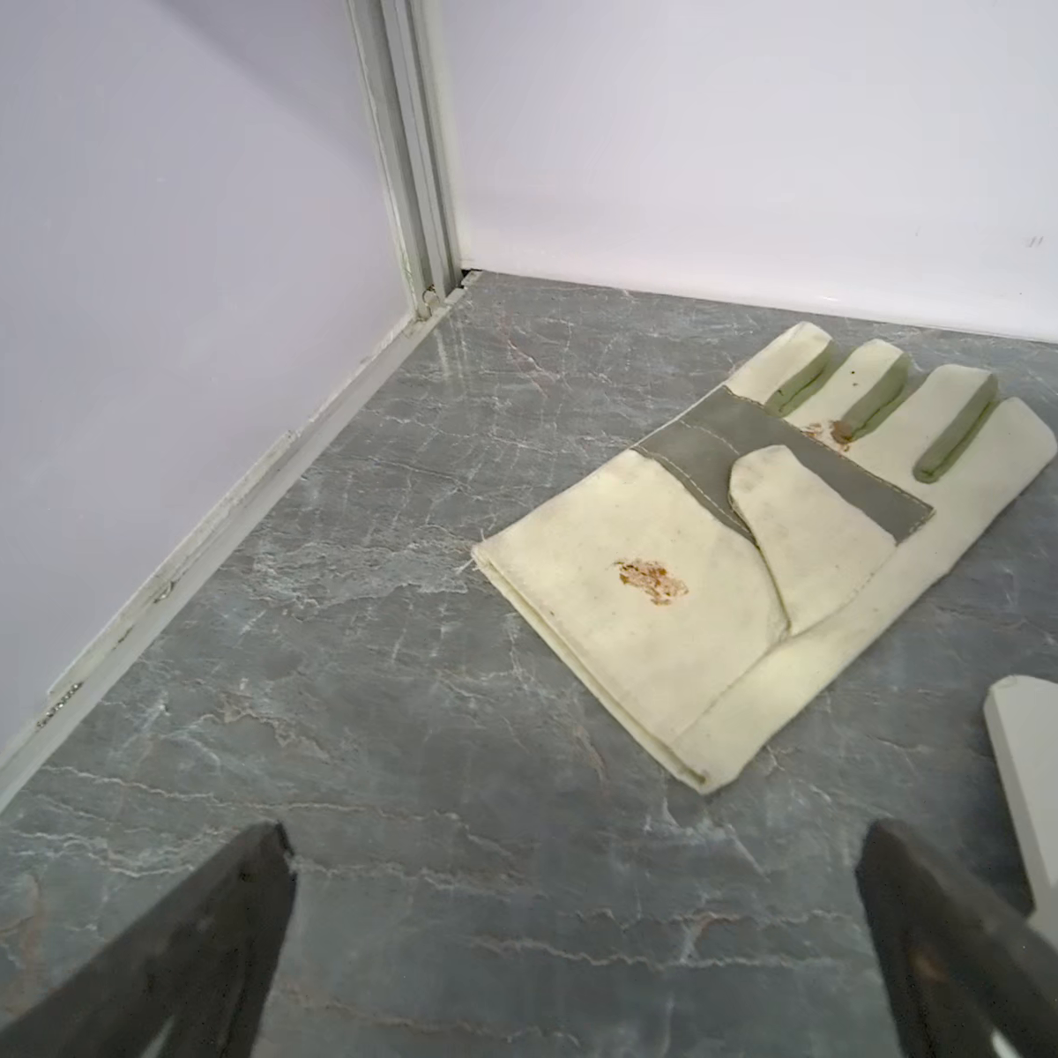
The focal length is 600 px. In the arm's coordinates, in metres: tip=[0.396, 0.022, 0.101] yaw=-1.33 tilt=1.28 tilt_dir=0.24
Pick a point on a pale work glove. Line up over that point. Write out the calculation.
Pale work glove: at (715, 551)
Going straight down, the gripper lands at: (571, 988)
Error right in the picture ≈ 0.063 m
Error up in the picture ≈ 0.138 m
Picture right, in the arm's axes = (cos(yaw), sin(yaw)) = (cos(-1.33), sin(-1.33)) = (0.238, -0.971)
Picture up, in the arm's axes = (-sin(yaw), cos(yaw)) = (0.971, 0.238)
Move = error right × picture right + error up × picture up = 0.063 × (0.238, -0.971) + 0.138 × (0.971, 0.238) = (0.149, -0.028) m
New position = tip + move = (0.396, 0.022) + (0.149, -0.028) = (0.545, -0.006) m
Length of the move = √(0.149² + (-0.028)²) = 0.152 m
Lined up before the move (within 0.02 m)? 0.152 ≥ 0.02, so no
